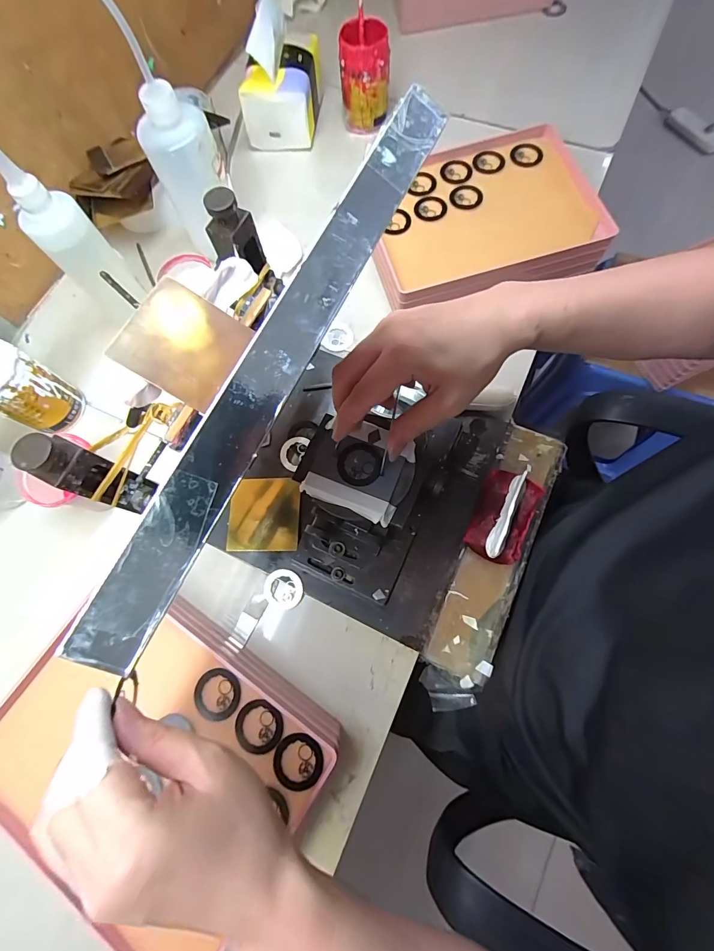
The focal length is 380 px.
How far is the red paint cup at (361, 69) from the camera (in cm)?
51.0
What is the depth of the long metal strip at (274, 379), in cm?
12.1
